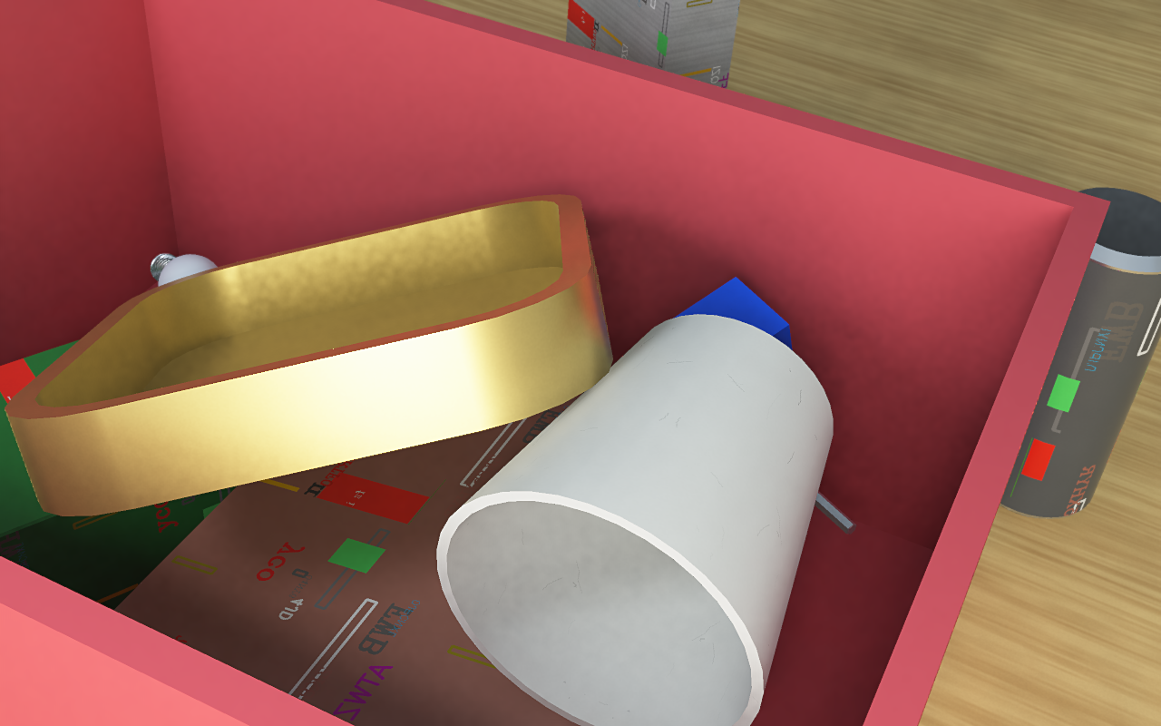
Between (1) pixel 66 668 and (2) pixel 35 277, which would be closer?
(1) pixel 66 668

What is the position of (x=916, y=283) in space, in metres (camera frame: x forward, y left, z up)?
(0.501, -0.119, 0.028)

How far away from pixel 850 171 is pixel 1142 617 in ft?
0.712

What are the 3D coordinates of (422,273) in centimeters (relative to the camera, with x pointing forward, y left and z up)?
(52.4, 5.9, 3.3)

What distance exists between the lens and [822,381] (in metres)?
0.544

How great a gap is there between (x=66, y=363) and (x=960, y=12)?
2.350ft

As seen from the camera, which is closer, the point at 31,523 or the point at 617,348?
the point at 31,523

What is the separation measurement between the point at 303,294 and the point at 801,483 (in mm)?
231

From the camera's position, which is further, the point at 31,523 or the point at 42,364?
the point at 42,364

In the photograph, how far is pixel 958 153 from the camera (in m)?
0.814

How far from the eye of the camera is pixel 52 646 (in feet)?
1.002

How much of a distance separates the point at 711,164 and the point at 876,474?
0.143 m

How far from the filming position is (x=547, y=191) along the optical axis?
1.811 ft

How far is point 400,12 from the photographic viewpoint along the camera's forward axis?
53.5 cm

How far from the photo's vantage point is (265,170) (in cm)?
61.6

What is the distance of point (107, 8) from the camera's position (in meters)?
0.573

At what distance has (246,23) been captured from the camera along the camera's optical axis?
1.880 ft

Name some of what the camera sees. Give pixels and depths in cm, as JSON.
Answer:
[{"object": "tray", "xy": [326, 386], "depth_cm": 35.9}]
